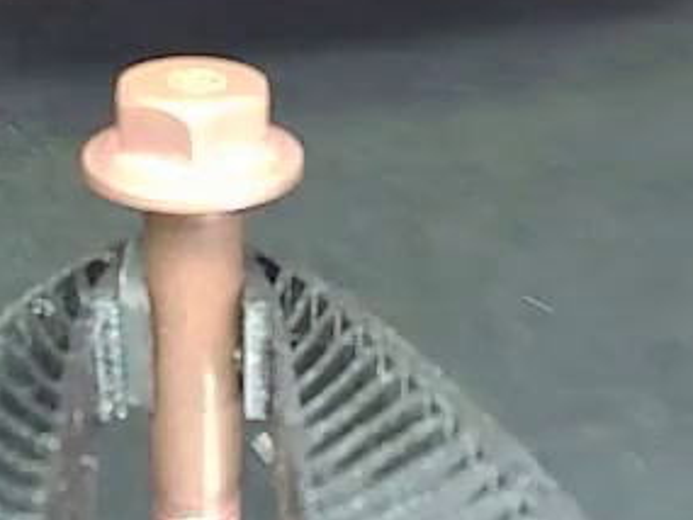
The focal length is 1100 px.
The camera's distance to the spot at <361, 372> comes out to 11.2 cm.
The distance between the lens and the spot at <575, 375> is 20.1 cm.
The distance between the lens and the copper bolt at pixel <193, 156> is 11.0 cm.
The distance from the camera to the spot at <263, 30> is 17.1 cm.
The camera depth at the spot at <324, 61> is 17.4 cm.
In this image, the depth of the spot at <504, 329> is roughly 19.6 cm.
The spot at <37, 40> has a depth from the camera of 16.2 cm.
